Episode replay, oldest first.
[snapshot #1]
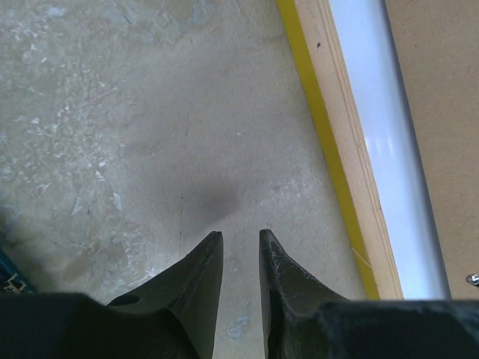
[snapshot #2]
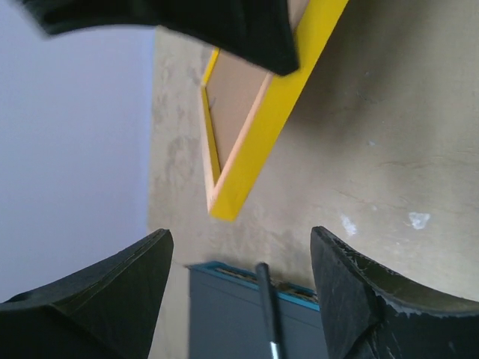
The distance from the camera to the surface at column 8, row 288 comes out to 54.6 centimetres.
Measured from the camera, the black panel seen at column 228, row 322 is 39.1 centimetres away.
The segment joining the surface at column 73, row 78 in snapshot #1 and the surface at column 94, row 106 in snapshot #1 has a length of 1.4 centimetres.
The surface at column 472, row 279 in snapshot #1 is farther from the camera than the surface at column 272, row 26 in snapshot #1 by 4.9 centimetres.
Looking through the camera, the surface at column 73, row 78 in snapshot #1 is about 14.2 centimetres away.
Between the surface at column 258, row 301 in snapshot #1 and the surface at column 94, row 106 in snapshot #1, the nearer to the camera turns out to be the surface at column 94, row 106 in snapshot #1.
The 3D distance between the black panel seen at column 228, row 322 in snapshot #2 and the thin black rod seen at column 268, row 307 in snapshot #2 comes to 8.3 centimetres.
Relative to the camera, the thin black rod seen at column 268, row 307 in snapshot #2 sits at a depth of 33.3 centimetres.
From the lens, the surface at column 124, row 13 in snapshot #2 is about 12.3 centimetres away.
